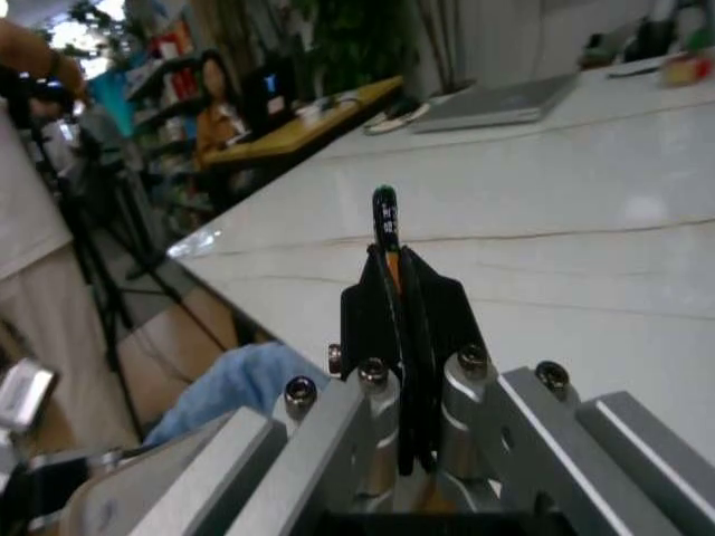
measured depth of pixel (560, 169) (cm):
48.3
estimated depth of pixel (535, 142) (cm):
57.4
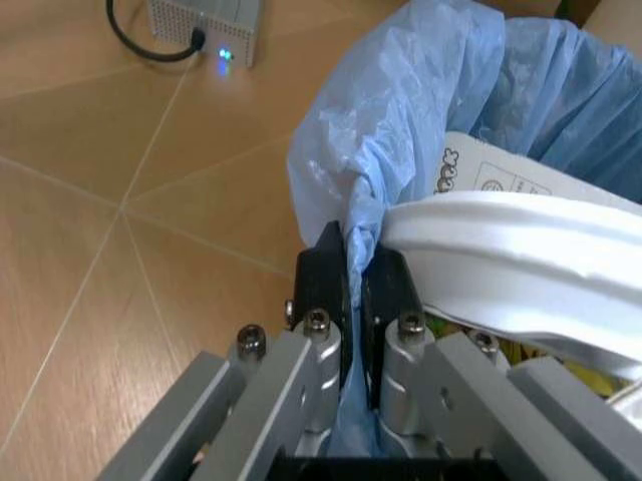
measured depth of pixel (145, 24) (cm):
44.6
estimated depth of pixel (513, 316) (cm):
9.8
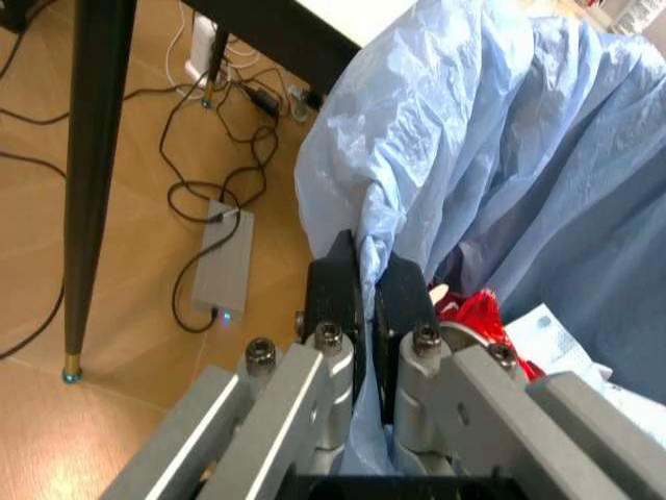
measured depth of pixel (132, 116) (cm):
105.2
estimated depth of pixel (457, 50) (cm):
14.6
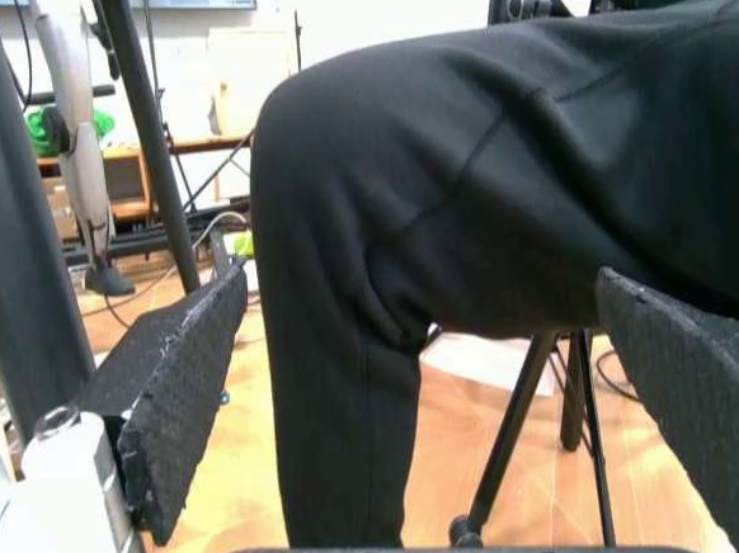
measured depth of pixel (224, 166) (cm):
213.2
estimated depth of pixel (634, 316) (cm):
9.3
